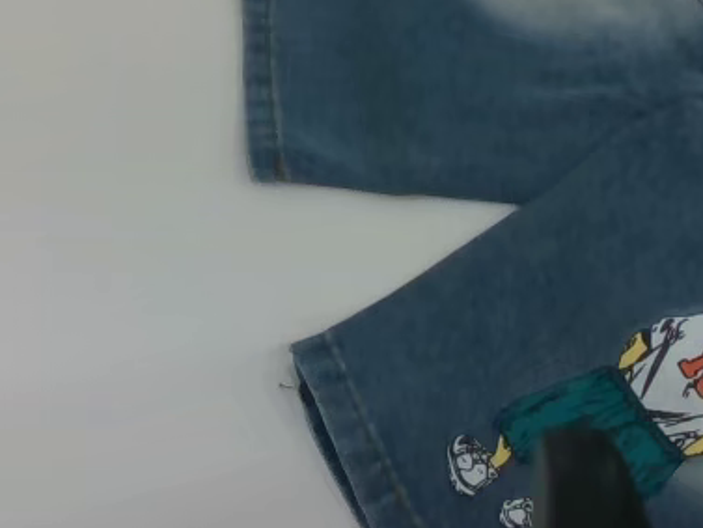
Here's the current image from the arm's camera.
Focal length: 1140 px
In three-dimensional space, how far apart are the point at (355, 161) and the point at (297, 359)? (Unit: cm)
Approximately 11.8 cm.
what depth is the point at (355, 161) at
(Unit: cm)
Approximately 56.0 cm.
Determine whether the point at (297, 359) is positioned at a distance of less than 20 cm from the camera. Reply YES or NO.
NO.
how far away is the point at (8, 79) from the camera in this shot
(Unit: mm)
Approximately 596 mm.
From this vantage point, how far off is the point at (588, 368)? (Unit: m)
Approximately 0.480 m.
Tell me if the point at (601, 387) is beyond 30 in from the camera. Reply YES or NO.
NO.
